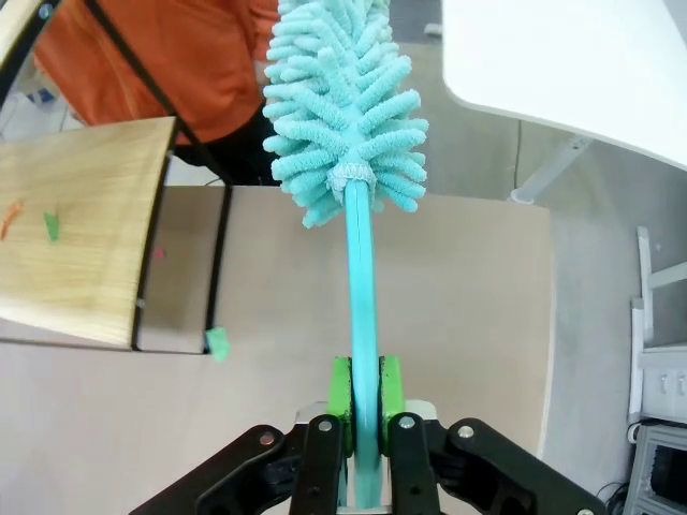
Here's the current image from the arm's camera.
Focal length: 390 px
The distance from the camera to the point at (186, 355) comes out to 0.45 m.
The depth at the teal duster seen at (345, 96) is 0.15 m.
Of the point at (144, 332) and the point at (537, 150), the camera is farther from the point at (537, 150).
